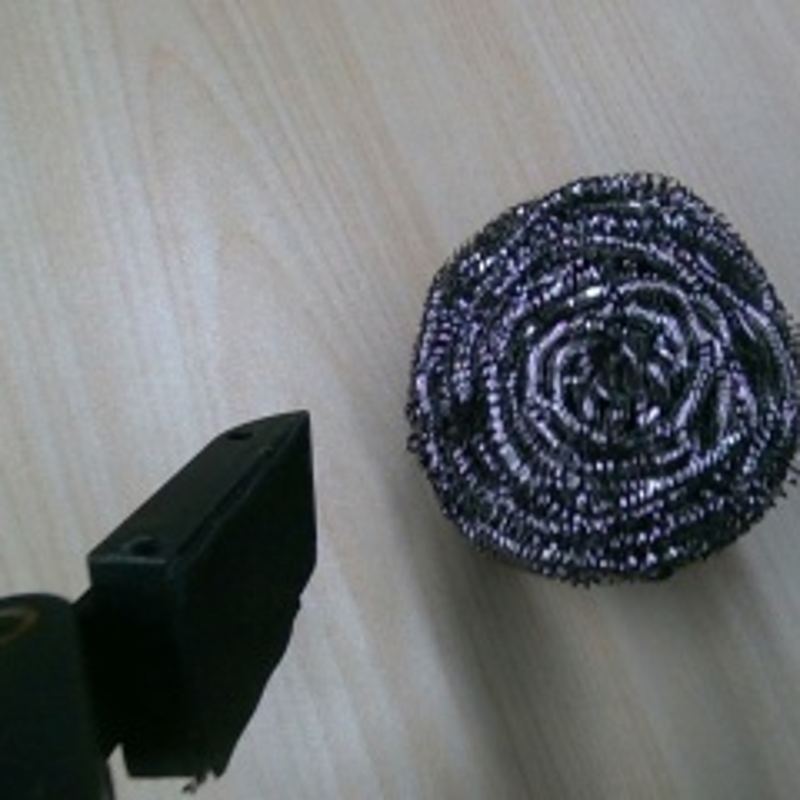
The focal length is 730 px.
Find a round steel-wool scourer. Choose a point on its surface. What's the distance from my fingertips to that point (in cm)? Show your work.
Where the fingertips would meet: at (562, 441), depth ≈ 11.2 cm
Round steel-wool scourer: at (611, 428), depth ≈ 9.6 cm
Forward = object depth - fingertip depth = 9.6 - 11.2 = -1.6 cm
Right of the fingertips ≈ 0.5 cm
Down from the fingertips ≈ -0.3 cm
Distance = √(forward² + right² + down²) = √((-1.6)² + 0.5² + (-0.3)²) = 1.7 cm
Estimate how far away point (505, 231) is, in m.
0.107
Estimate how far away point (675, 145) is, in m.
0.144
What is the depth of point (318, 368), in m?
0.140
